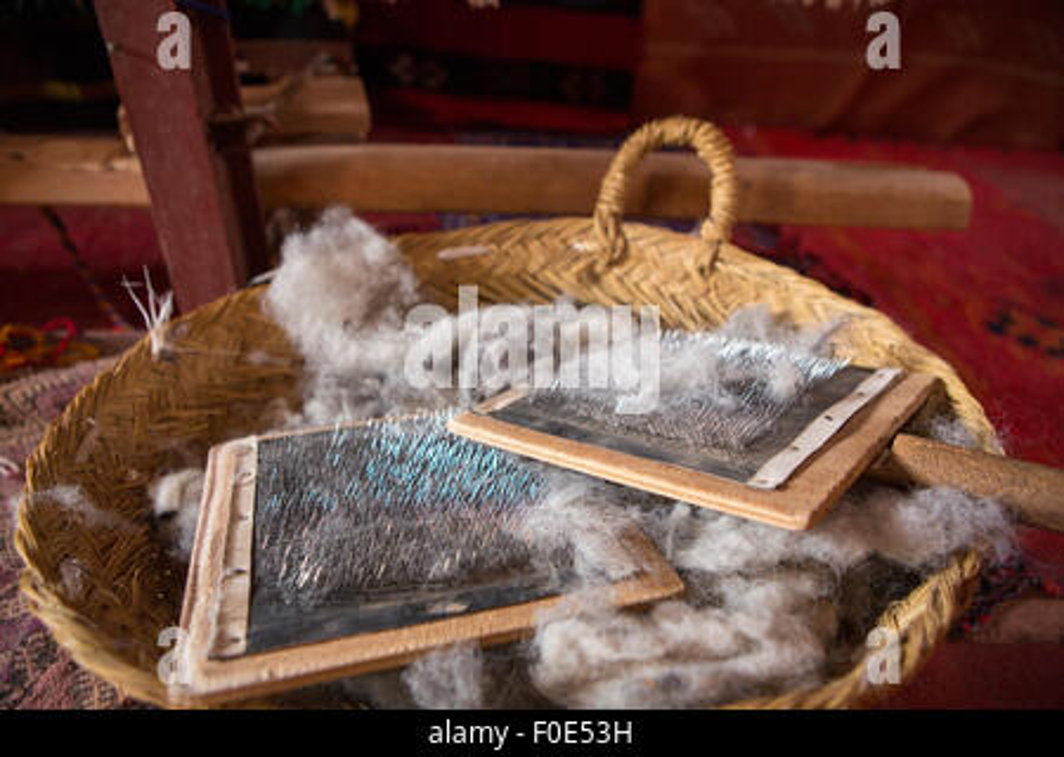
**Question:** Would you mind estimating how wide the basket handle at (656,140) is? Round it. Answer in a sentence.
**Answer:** A grasp on the basket handle at (656,140) requires a jaw opening of about 10 cm.

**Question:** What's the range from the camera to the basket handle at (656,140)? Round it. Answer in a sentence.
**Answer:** The estimated depth of the basket handle at (656,140) from the camera is 59 cm.

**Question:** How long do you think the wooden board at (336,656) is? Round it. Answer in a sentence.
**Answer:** Physically, the wooden board at (336,656) is about 20 cm in length.

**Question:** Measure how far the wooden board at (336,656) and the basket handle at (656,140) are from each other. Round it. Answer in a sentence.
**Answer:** The 3D distance between the wooden board at (336,656) and the basket handle at (656,140) comes to 38 cm.

